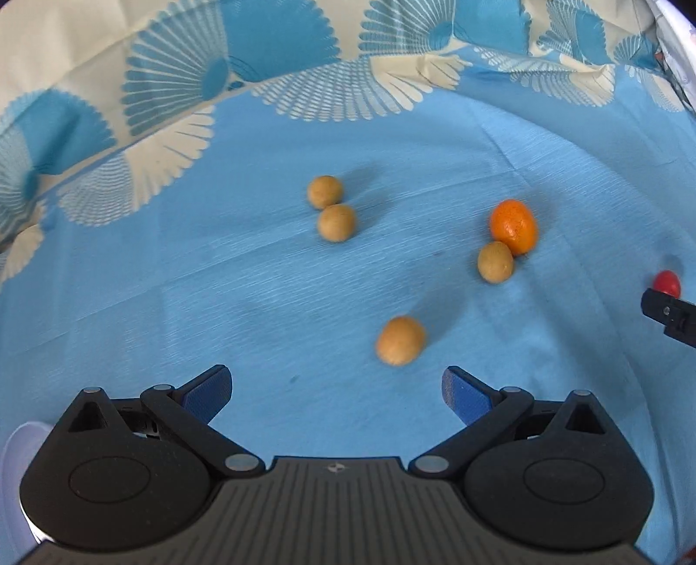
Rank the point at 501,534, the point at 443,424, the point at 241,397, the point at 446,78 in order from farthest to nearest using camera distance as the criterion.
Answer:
1. the point at 446,78
2. the point at 241,397
3. the point at 443,424
4. the point at 501,534

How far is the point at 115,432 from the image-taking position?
60 mm

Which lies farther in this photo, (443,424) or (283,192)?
(283,192)

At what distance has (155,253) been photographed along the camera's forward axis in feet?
0.82

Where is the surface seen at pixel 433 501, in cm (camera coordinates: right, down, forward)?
(1.7, 3.9, 4.9)

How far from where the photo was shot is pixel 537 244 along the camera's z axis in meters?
0.21

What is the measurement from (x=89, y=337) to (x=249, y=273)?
16.4 cm

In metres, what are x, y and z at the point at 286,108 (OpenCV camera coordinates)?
(-0.055, -0.192, 0.298)

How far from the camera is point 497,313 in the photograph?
190mm

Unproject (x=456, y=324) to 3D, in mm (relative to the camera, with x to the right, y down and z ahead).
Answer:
(73, 21, 192)

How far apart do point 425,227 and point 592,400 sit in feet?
0.56

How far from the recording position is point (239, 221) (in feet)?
0.82

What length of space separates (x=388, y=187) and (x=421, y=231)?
4.8cm

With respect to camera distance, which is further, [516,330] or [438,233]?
[438,233]

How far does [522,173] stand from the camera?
0.772ft

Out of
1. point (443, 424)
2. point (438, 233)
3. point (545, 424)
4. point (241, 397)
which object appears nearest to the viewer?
point (545, 424)

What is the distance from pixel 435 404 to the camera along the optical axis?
172 mm

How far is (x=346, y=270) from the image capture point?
217 mm

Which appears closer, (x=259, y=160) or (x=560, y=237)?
(x=560, y=237)

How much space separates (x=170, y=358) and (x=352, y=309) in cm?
13.4

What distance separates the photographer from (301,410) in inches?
7.14

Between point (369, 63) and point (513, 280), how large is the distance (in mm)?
272

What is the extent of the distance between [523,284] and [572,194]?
0.365 feet
